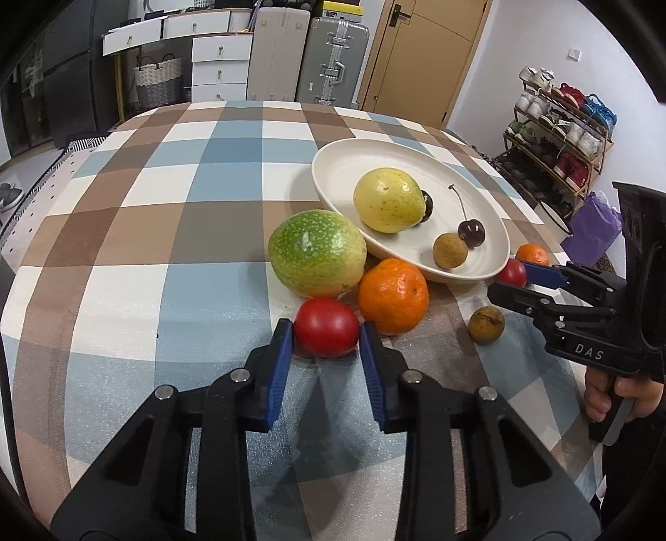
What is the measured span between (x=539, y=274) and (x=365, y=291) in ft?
0.57

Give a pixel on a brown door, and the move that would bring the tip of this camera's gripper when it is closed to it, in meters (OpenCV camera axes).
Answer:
(428, 54), offset (0.862, -1.761, 1.366)

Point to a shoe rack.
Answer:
(558, 137)

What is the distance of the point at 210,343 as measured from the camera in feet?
0.39

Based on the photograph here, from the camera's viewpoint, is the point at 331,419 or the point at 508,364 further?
the point at 508,364

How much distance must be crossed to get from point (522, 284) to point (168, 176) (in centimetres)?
33.9

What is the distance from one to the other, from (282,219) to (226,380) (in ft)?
0.45

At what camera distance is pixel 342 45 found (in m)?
1.06

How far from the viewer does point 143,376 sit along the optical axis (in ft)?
0.32

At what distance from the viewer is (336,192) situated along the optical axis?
221 millimetres

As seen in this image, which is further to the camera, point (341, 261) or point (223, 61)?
point (223, 61)

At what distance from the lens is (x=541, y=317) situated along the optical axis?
0.12 metres

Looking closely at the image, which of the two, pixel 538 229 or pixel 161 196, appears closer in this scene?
pixel 161 196

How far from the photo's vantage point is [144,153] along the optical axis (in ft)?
0.74

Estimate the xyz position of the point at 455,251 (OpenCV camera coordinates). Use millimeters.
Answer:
(91, -7, 166)

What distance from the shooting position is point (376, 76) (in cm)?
166.2

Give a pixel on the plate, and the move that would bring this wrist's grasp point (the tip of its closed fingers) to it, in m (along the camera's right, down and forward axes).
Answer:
[333, 175], offset (0.007, -0.114, 0.101)

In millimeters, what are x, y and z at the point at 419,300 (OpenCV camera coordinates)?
(50, 21, 129)

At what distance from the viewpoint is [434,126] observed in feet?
6.87

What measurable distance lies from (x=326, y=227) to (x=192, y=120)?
0.32m
